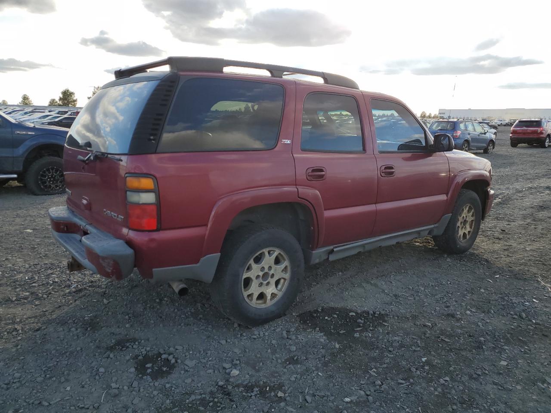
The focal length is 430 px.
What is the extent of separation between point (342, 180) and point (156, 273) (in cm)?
174

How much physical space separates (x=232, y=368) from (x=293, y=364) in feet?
1.38

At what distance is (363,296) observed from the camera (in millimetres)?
4016

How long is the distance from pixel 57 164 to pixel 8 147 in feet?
2.84

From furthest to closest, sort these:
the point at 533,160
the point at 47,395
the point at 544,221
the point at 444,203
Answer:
1. the point at 533,160
2. the point at 544,221
3. the point at 444,203
4. the point at 47,395

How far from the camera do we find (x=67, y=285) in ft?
13.4

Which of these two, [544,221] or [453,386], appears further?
[544,221]

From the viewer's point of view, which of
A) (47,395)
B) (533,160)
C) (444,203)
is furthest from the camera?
(533,160)

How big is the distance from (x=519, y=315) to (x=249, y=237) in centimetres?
247

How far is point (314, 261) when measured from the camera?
12.3 ft

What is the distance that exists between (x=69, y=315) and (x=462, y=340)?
3.13m

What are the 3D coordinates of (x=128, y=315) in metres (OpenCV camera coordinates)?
(-1.22, 0.91, 3.54)

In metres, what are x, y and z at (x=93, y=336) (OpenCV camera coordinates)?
(-1.37, 0.98, 3.23)

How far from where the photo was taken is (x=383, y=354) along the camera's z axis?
3.07 meters

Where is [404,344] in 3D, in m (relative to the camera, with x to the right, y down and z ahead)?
(0.97, 1.04, 3.21)

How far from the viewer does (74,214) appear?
3.64 metres

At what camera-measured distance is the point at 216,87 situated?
307 centimetres

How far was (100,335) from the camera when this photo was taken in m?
3.24

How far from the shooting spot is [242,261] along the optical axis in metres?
3.13

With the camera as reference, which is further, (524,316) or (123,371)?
(524,316)

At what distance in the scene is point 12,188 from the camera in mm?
9109

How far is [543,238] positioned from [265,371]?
4952mm
